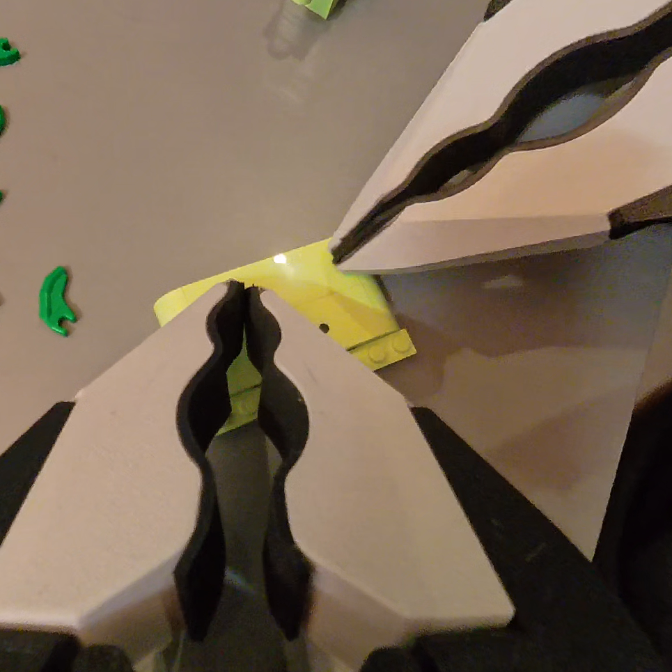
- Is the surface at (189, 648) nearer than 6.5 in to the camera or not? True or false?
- true
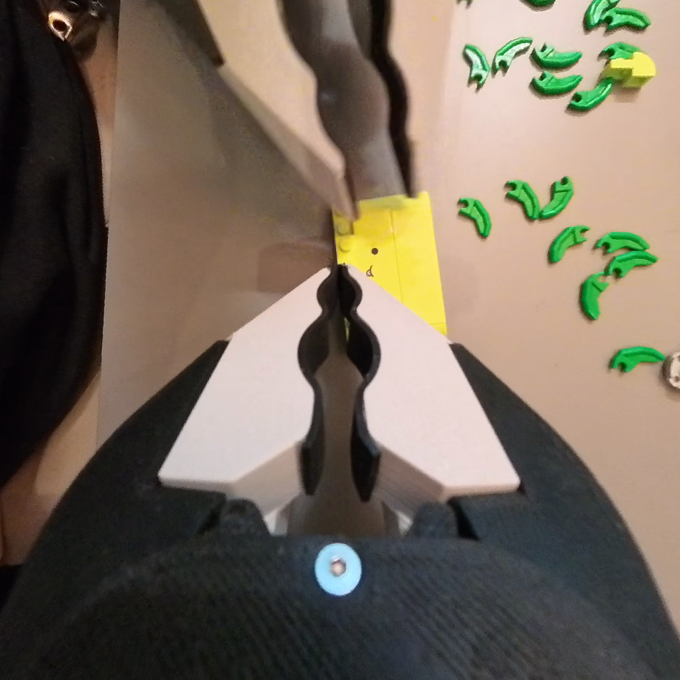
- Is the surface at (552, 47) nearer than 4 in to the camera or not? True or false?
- false
